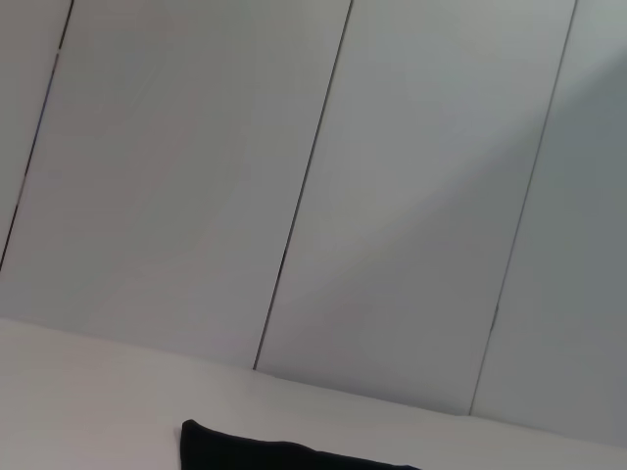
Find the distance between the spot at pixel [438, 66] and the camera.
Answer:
1011 millimetres.
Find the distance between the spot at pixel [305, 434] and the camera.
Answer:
685 millimetres.
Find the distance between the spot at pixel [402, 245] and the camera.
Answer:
1004 millimetres.
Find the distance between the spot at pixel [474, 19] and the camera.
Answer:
1024 millimetres.
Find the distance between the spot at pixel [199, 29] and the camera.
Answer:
923 millimetres.
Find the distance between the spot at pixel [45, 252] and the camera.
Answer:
883 millimetres.
